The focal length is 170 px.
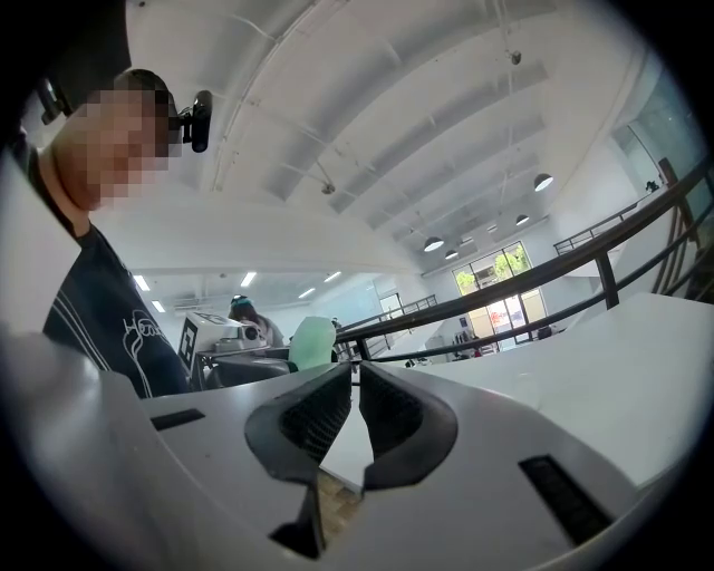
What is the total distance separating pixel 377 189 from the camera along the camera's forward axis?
10.271 ft

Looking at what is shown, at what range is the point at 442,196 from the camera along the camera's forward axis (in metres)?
3.792

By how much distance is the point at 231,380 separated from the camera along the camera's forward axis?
13.1 cm

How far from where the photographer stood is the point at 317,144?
73.80 inches

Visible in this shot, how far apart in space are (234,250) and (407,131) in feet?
10.947

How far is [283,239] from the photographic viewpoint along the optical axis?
2.860 meters

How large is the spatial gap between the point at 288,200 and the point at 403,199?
2.546 m

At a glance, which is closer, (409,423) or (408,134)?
(409,423)

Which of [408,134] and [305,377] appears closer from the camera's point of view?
[305,377]

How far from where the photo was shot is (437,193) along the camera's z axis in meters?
3.652

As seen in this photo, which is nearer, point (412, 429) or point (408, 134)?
point (412, 429)

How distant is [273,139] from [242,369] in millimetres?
2533

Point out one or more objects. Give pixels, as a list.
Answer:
- soap [312, 341]

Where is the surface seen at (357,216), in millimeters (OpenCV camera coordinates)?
(-29, -1541, 3779)

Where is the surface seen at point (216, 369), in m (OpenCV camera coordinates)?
(-0.143, 0.088, 0.129)

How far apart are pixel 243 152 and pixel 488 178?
518.3cm

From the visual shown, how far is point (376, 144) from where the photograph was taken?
220.3 centimetres

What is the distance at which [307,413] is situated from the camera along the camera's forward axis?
0.065 metres
